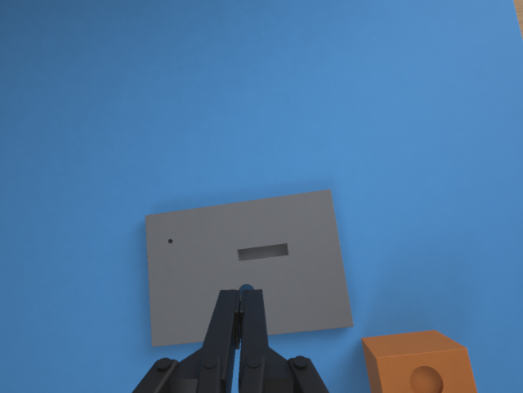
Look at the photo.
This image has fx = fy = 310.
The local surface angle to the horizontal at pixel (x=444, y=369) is 1°.
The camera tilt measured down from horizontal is 78°.
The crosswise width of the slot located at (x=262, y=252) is 11 millimeters.
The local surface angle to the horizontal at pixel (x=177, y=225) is 0°.
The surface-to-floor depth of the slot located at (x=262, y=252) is 8 millimeters.
